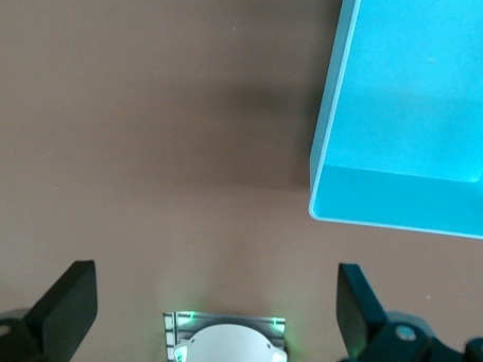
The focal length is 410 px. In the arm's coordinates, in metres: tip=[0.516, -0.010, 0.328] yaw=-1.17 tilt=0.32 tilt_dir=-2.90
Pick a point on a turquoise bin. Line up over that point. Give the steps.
Turquoise bin: pixel (451, 125)
Going straight down, the gripper lands at: (249, 56)
Error right in the image ≈ 0.241 m
Error up in the image ≈ -0.084 m
Image right, in the arm's axes = (cos(yaw), sin(yaw)) = (cos(-1.17), sin(-1.17)) = (0.390, -0.921)
Image up, in the arm's axes = (-sin(yaw), cos(yaw)) = (0.921, 0.390)
Move = error right × image right + error up × image up = 0.241 × (0.390, -0.921) + (-0.084) × (0.921, 0.390) = (0.017, -0.255) m
Target = tip + move = (0.516, -0.010) + (0.017, -0.255) = (0.533, -0.265) m
Distance to move = √(0.017² + (-0.255)²) = 0.256 m
Lined up before moving (within 0.02 m)? 0.256 ≥ 0.02, so no
